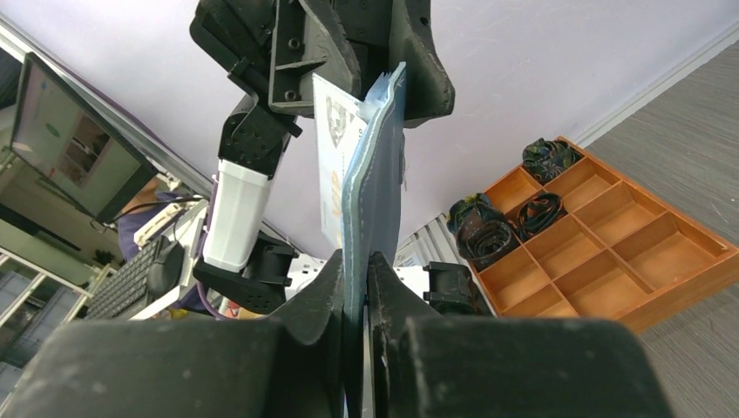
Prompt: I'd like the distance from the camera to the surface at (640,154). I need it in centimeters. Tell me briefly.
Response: The surface at (640,154) lies at roughly 59.4 centimeters from the camera.

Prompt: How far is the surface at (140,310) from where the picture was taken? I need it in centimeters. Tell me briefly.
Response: The camera is separated from the surface at (140,310) by 61.5 centimeters.

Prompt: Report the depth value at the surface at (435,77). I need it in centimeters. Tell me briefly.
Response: Measured from the camera, the surface at (435,77) is 19.3 centimeters away.

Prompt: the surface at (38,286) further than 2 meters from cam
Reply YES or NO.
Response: YES

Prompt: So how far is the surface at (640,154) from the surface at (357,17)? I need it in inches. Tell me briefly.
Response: The surface at (640,154) and the surface at (357,17) are 22.5 inches apart.

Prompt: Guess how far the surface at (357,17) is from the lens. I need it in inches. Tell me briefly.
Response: From where the picture was taken, the surface at (357,17) is about 9.2 inches away.

